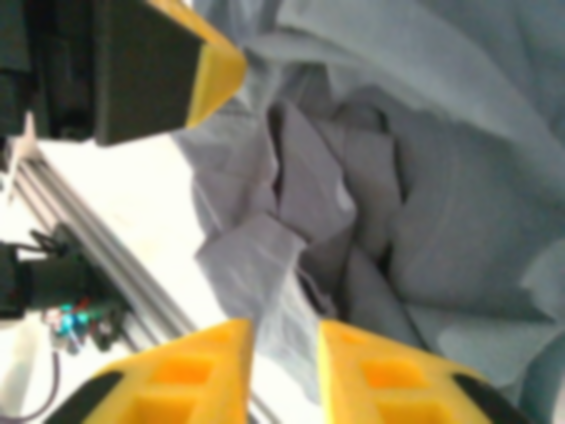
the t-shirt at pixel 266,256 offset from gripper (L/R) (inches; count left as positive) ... 0.4
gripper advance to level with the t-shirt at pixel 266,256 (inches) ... 3.5
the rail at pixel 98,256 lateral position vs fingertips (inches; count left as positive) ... 8.8
